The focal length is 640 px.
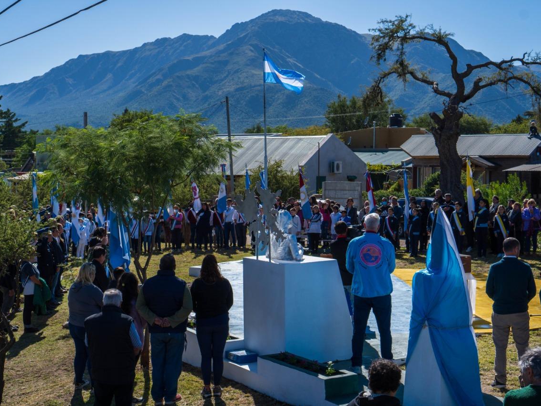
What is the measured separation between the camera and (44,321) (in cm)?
1314

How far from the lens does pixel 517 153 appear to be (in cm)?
4221

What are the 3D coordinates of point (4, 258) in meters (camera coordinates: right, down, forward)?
(-3.33, 0.69, 8.01)

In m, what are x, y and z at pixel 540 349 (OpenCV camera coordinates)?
(1.86, 1.01, 4.39)

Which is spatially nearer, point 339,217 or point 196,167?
point 196,167

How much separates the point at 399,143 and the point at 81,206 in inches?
2109

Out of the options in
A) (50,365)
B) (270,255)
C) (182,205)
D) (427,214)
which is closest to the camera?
(270,255)

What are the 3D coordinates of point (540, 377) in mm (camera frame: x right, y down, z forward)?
(1770, 1144, 4165)

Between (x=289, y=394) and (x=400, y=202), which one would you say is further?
(x=400, y=202)

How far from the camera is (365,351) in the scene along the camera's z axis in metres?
9.01

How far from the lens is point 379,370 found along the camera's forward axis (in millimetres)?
4359

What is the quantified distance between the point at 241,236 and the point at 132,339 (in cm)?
1741

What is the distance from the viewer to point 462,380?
639cm

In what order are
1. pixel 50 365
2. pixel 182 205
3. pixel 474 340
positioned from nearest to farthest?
pixel 474 340, pixel 50 365, pixel 182 205

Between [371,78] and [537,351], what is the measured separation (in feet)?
94.3

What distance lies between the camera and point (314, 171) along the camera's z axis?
4748cm

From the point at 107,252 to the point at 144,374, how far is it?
416 cm

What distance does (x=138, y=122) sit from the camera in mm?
11453

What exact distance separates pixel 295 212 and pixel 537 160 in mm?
26319

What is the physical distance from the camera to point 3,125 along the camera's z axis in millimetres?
67493

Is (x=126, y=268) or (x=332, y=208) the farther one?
(x=332, y=208)

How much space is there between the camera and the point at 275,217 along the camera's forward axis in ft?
28.5

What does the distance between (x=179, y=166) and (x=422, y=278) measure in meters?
5.81
